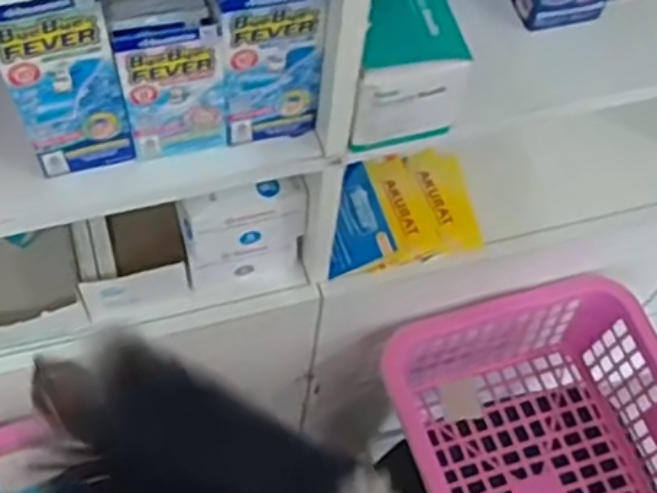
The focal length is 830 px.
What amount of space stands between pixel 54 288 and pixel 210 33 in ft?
1.176

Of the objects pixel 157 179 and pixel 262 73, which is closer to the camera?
pixel 262 73

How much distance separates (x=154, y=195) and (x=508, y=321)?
0.495 metres

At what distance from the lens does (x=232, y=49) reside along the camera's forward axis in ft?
1.924

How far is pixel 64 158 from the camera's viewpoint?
637 mm

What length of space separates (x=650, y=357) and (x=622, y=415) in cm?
11.7

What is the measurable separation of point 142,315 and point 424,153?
359 mm

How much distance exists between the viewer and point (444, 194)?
92.1cm

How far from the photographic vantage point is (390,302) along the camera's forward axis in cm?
93.8

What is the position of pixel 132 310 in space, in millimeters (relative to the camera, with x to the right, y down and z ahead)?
(-200, 66, 831)

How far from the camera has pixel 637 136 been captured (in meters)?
0.999

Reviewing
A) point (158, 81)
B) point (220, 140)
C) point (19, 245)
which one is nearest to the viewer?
point (158, 81)

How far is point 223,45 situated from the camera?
58.2 centimetres

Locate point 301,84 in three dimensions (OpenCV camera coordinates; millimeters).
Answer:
(-21, -120, 639)

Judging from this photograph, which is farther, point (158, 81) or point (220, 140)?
point (220, 140)

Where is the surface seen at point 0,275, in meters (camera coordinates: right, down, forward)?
(-0.331, 0.030, 0.819)

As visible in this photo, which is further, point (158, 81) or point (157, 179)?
point (157, 179)

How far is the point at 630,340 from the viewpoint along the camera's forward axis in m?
0.993

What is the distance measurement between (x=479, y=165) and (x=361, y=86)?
37.1 cm

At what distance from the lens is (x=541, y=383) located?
1070mm

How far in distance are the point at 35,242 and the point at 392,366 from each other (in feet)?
1.368

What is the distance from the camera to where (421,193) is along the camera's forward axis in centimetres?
91.2

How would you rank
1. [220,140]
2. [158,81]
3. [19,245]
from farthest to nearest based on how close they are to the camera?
[19,245] → [220,140] → [158,81]
